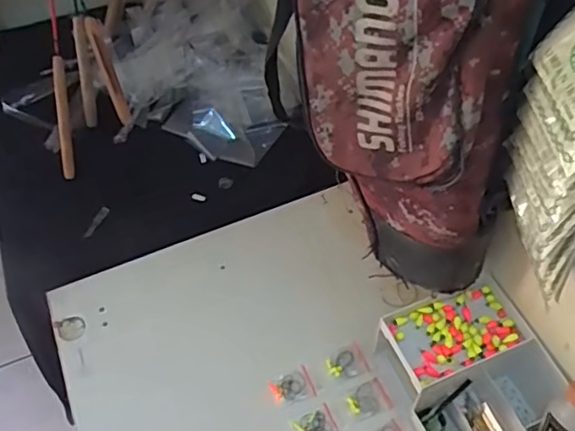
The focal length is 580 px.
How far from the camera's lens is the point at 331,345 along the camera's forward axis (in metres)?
0.717

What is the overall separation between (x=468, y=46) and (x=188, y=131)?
56.0cm

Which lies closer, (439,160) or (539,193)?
(539,193)

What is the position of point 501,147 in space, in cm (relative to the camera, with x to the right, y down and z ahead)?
(18.2, -5.8, 49.5)

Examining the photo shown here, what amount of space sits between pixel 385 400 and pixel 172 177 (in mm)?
437

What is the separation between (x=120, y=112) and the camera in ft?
2.996

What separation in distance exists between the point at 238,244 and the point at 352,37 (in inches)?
17.68

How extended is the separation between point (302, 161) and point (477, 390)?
0.401m

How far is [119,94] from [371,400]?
1.919 feet

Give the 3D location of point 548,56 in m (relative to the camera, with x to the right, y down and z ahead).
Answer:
(0.183, -0.112, 0.406)

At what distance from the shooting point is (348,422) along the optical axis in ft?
2.175

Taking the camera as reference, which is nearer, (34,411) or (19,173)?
(19,173)

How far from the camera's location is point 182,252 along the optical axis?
0.814 meters

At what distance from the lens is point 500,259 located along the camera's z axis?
653 mm

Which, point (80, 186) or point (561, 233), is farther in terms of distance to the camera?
point (80, 186)

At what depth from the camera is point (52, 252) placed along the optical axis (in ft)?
2.650

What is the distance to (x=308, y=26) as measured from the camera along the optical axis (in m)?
0.449

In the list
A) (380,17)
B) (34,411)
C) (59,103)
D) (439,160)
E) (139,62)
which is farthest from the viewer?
(34,411)

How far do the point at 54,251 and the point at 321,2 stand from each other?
1.818 ft

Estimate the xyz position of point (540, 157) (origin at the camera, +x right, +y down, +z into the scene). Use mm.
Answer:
(183, -42, 418)

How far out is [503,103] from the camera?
0.460 m

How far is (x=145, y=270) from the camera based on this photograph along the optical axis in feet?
2.598

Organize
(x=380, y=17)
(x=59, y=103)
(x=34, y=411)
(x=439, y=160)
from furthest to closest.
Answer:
(x=34, y=411) → (x=59, y=103) → (x=439, y=160) → (x=380, y=17)
